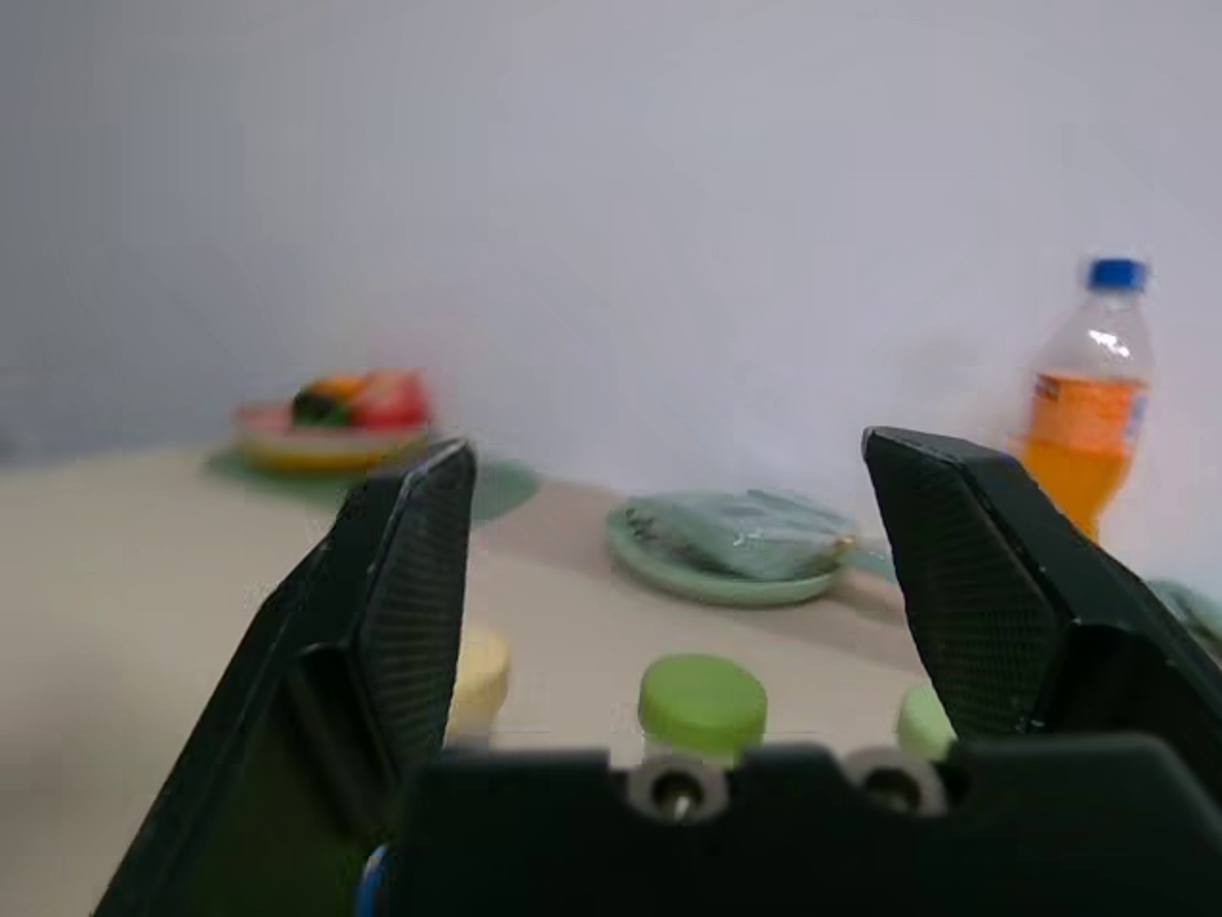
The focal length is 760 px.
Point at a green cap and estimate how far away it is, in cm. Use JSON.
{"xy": [701, 702], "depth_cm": 20.3}
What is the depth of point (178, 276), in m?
0.974
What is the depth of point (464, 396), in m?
0.812
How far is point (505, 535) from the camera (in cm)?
61.4
